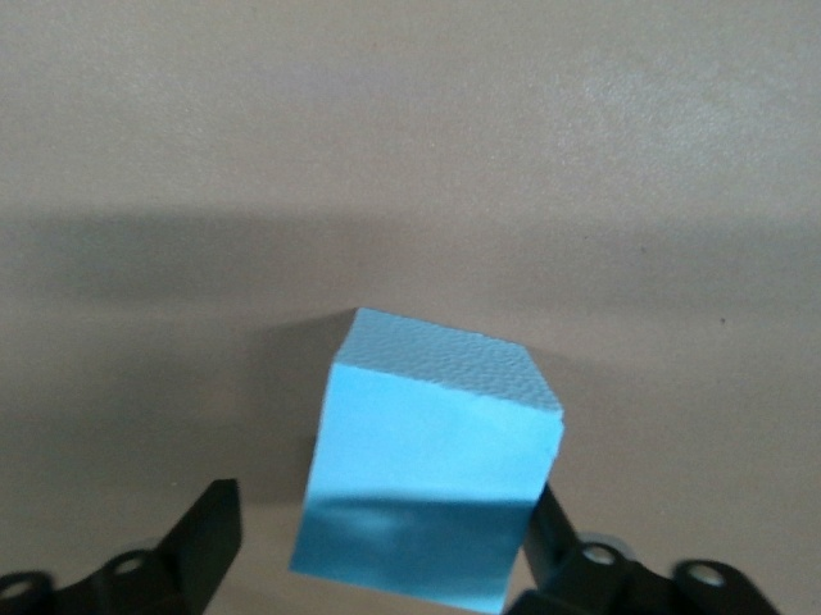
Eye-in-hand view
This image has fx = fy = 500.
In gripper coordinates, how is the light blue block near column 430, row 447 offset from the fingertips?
Right 15mm; up 30mm; back 39mm.
